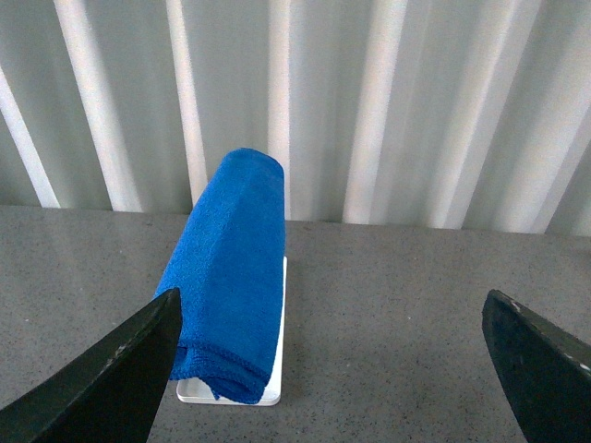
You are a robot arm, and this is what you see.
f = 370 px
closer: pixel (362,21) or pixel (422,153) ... pixel (362,21)
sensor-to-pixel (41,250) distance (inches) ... 23.2
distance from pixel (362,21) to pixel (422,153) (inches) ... 9.6
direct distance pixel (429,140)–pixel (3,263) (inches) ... 28.2
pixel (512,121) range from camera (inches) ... 24.2
